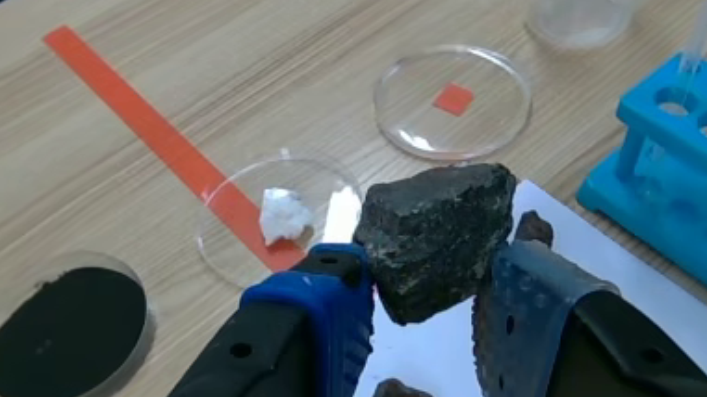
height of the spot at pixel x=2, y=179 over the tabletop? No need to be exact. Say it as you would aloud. zero centimetres
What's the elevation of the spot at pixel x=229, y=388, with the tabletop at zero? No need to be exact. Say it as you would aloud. twenty-two centimetres
